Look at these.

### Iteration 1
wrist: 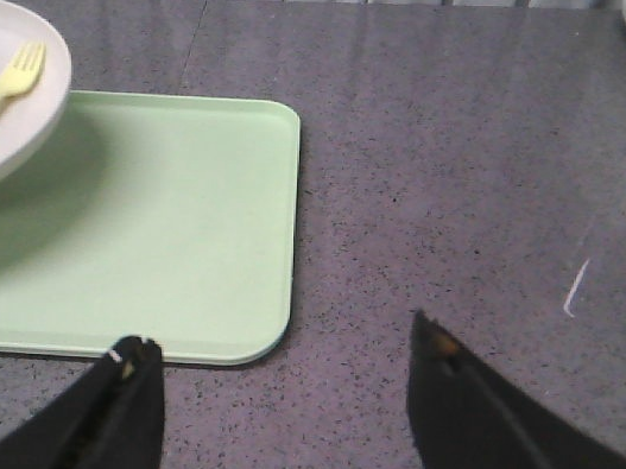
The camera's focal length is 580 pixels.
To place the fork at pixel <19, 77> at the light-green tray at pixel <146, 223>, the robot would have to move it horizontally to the right in the image.
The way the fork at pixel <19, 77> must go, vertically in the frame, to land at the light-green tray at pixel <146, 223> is down.

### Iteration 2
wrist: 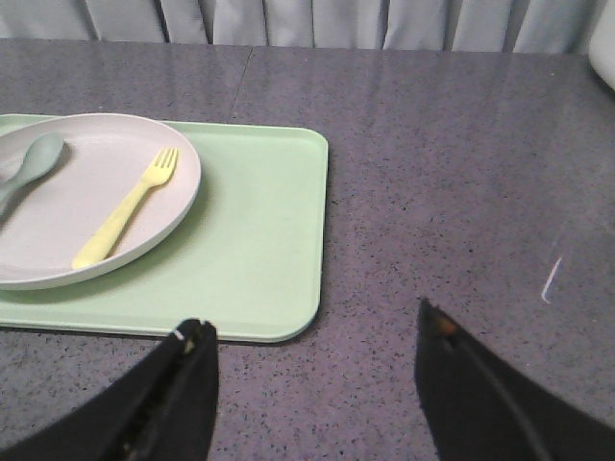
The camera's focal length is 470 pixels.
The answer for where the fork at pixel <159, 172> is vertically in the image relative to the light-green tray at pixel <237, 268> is up.
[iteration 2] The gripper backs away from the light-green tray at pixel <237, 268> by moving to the right.
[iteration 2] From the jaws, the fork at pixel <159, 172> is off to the left as seen in the photo.
